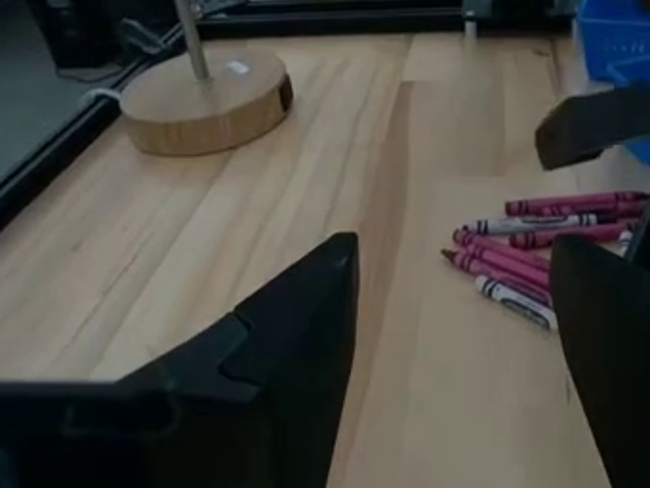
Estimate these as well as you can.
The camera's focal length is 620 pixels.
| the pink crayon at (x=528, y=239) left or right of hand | Right. |
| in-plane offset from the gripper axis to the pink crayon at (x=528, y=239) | 6.1 cm to the right, 11.1 cm down. |
